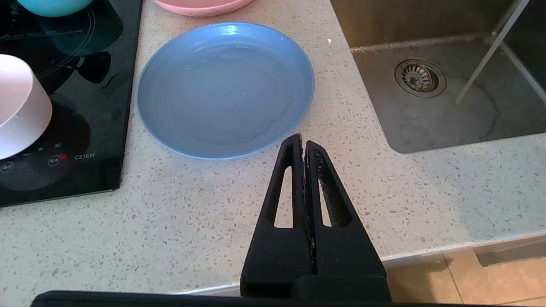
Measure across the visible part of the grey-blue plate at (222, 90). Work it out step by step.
True span ≈ 21.1 cm
Edges: (136, 95), (314, 86)
Span in pixels = √((314 − 136)² + (95 − 86)²) = 178 px
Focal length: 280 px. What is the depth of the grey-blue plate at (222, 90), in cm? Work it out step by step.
Depth = focal length × true span / span in pixels = 280 × 21.1 / 178 = 33.2 cm
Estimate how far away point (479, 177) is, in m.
0.294
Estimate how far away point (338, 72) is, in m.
0.370
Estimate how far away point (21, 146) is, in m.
0.309
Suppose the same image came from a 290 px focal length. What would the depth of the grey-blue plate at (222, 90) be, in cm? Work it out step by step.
Depth = focal length × true span / span in pixels = 290 × 21.1 / 178 = 34.4 cm
